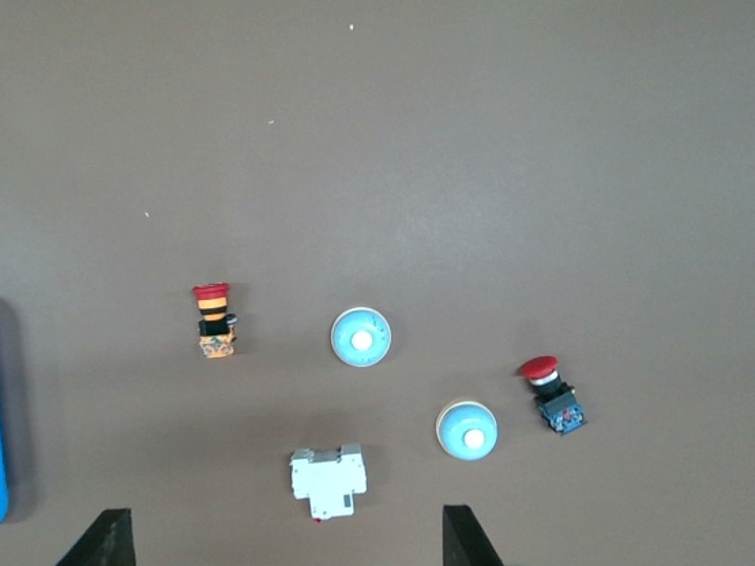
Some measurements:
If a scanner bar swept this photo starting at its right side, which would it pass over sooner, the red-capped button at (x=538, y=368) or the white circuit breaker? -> The red-capped button.
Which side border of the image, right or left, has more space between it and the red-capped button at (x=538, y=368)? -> Left.
